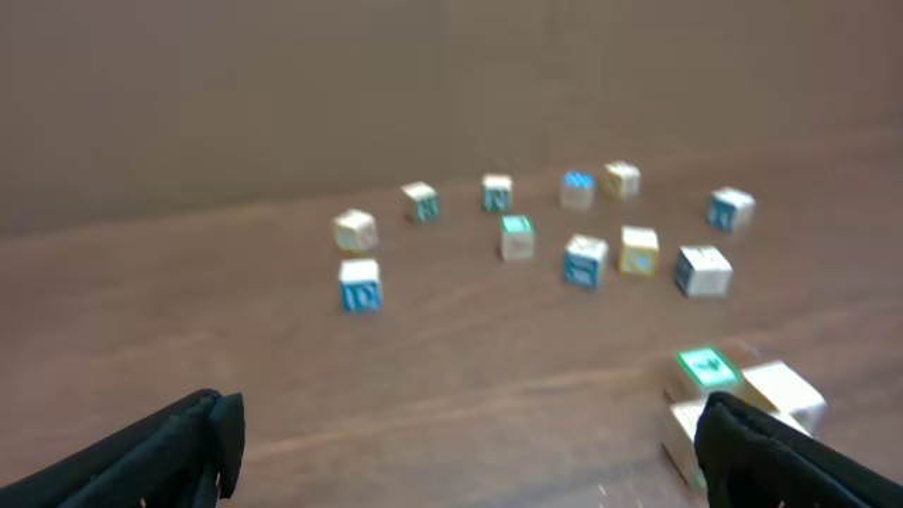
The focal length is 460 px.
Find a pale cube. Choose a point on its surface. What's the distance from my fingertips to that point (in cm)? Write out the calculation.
Where the fingertips would meet: at (448, 417), depth ~ 9.5 cm
Pale cube: at (703, 273), depth ~ 37.4 cm
Ahead = object depth - fingertip depth = 37.4 - 9.5 = 27.9 cm
Right of the fingertips ~ 20.6 cm
Down from the fingertips ~ -1.9 cm
Total distance = sqrt(ahead**2 + right**2 + down**2) = sqrt(27.9**2 + 20.6**2 + (-1.9)**2) = 34.7 cm
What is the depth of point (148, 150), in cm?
54.4
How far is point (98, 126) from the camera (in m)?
0.521
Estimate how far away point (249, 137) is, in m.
0.560
